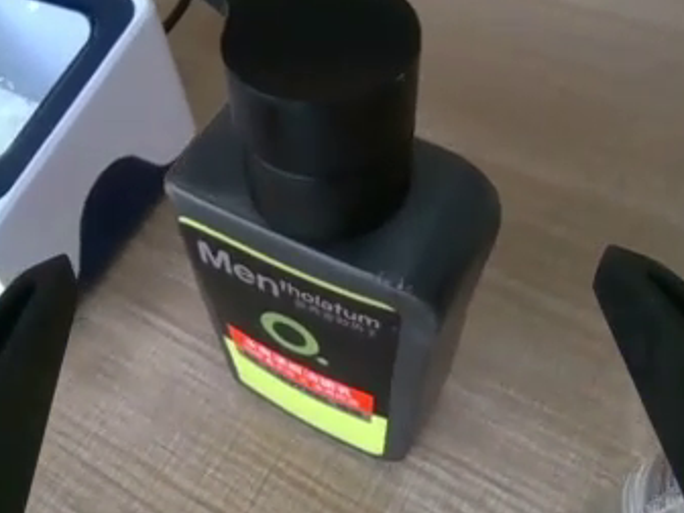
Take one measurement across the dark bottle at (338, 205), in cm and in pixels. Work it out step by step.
Actual size: about 6.6 cm
Opposite edges: (170, 189), (499, 221)
Size in the image = sqrt((499 - 170)^2 + (221 - 189)^2) = 331 px
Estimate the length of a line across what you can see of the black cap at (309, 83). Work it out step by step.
Actual size: about 3.1 cm
Opposite edges: (230, 107), (418, 52)
Size in the image = sqrt((418 - 230)^2 + (107 - 52)^2) = 196 px
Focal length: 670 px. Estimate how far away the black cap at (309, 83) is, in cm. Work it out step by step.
Depth = focal length * actual size / size in the image = 670 * 3.1 / 196 = 10.6 cm
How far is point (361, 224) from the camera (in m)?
0.12
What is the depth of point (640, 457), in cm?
20.1
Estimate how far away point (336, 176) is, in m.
0.11
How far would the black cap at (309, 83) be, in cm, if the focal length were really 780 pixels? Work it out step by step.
Depth = focal length * actual size / size in the image = 780 * 3.1 / 196 = 12.3 cm
